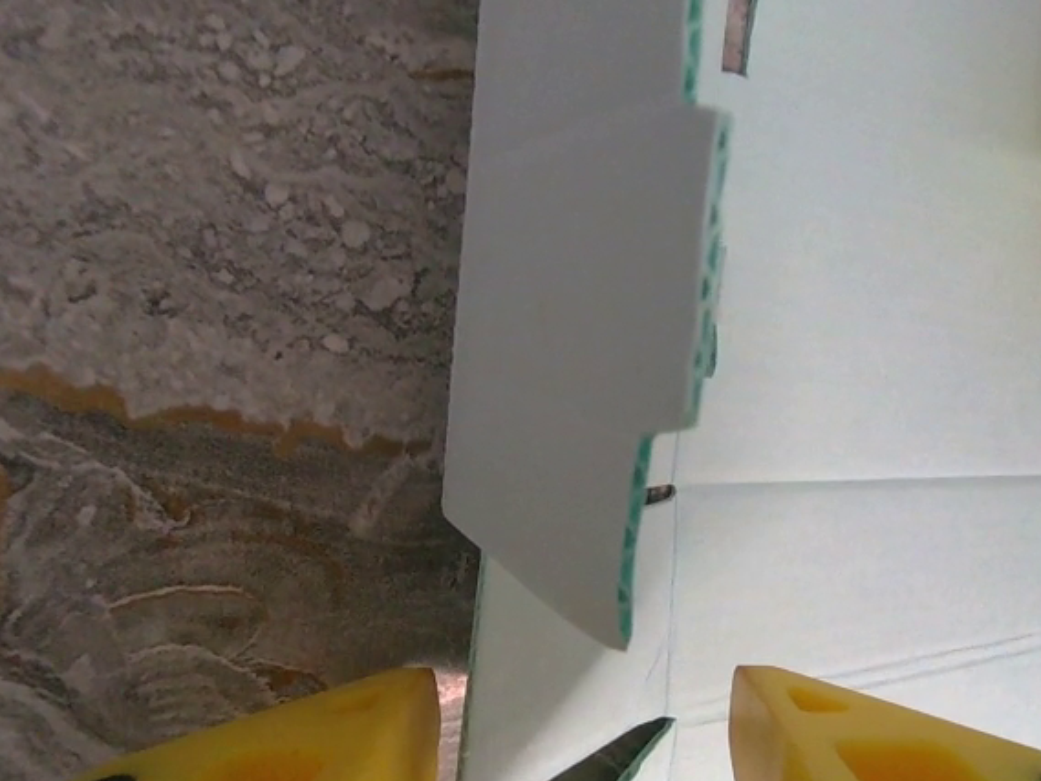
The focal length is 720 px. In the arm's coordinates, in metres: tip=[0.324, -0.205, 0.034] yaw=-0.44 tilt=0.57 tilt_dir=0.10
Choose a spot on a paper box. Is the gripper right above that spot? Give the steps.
Paper box: at (869, 224)
Where the gripper would land: (542, 670)
Gap right in the picture ≈ 0.067 m
Gap up in the picture ≈ 0.067 m
Picture right, in the arm's axes = (cos(yaw), sin(yaw)) = (cos(-0.44), sin(-0.44)) = (0.905, -0.426)
Picture up, in the arm's axes = (-sin(yaw), cos(yaw)) = (0.426, 0.905)
Move = gap right * picture right + gap up * picture up = 0.067 * (0.905, -0.426) + 0.067 * (0.426, 0.905) = (0.089, 0.032) m
Target = tip + move = (0.324, -0.205) + (0.089, 0.032) = (0.413, -0.173) m
Distance to move = sqrt(0.089^2 + 0.032^2) = 0.095 m
Lined up (within 0.02 m)? 0.095 >= 0.02, so no
